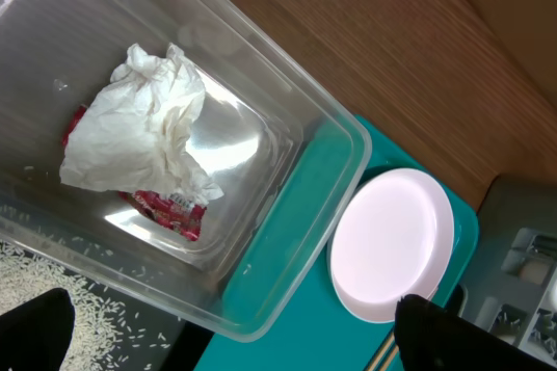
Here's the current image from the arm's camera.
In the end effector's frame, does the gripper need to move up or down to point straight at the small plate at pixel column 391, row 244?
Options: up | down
down
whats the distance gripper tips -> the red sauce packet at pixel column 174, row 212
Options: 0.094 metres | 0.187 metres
0.187 metres
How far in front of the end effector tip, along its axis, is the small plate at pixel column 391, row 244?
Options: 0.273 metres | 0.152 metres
0.273 metres
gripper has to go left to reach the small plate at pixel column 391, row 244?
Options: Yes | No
No
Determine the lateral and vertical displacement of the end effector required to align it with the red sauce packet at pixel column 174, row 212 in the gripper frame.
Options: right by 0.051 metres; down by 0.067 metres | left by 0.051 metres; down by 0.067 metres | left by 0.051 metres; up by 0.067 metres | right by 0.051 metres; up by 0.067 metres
left by 0.051 metres; down by 0.067 metres
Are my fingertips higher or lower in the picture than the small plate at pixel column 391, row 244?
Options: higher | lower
lower
